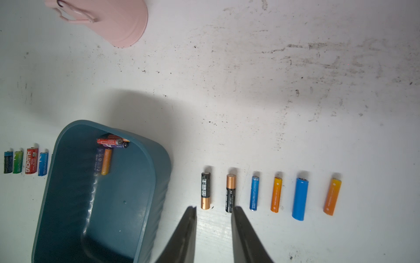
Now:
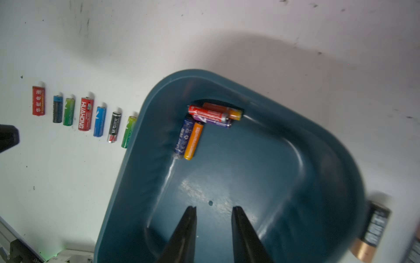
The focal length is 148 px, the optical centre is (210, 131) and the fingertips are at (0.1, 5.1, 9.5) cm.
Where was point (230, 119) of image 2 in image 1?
[124, 142]
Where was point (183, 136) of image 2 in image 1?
[97, 159]
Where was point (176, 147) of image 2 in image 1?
[95, 168]
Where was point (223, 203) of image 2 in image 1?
[130, 200]
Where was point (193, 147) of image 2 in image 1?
[106, 165]
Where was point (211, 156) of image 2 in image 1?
[119, 169]
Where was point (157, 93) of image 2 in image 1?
[62, 136]
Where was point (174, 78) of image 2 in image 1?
[69, 126]
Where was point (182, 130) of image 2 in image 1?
[96, 156]
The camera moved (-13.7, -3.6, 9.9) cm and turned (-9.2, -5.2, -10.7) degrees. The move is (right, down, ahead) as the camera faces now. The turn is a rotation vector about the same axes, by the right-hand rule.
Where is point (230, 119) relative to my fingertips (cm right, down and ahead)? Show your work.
Same point in image 1: (124, 142)
Lens distortion: small
Corrected for the turn = (124, 142) rotated by (9.2, 5.2, 10.7) degrees = (142, 104)
Shift in x = 142 − 230 = -88 px
Pixels from centre = 142 − 210 = -68 px
Depth = (focal length × move right − pixels from centre × move ahead) / shift = (148 × (-13.7) − (-68) × 9.9) / (-88) = (-2027.6 − (-673.2)) / (-88) = -1354.4 / (-88) = 15.4 cm
Right of the camera ≈ 2.2 cm
Down from the camera ≈ -1.1 cm
From the fingertips = (right, down, depth) − fingertips = (2.2, -1.1, 15.4) − (0.1, 5.1, 9.5) = (2.1, -6.2, 5.9) cm
Would closing now pinch that exact spot? no
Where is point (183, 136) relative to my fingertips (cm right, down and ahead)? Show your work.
Same point in image 1: (97, 159)
Lens distortion: small
Corrected for the turn = (97, 159) rotated by (9.2, 5.2, 10.7) degrees = (117, 115)
Shift in x = 117 − 183 = -66 px
Pixels from centre = 117 − 210 = -93 px
Depth = (focal length × move right − pixels from centre × move ahead) / shift = (148 × (-13.7) − (-93) × 9.9) / (-66) = (-2027.6 − (-920.7)) / (-66) = -1106.9 / (-66) = 16.8 cm
Right of the camera = (x − centre x) × depth / focal length = (183 − 210) × 16.8 / 148 = -3.1 cm
Down from the camera = (y − centre y) × depth / focal length = (136 − 131) × 16.8 / 148 = 0.6 cm
From the fingertips = (right, down, depth) − fingertips = (-3.1, 0.6, 16.8) − (0.1, 5.1, 9.5) = (-3.2, -4.5, 7.3) cm
Would closing now pinch that exact spot? no
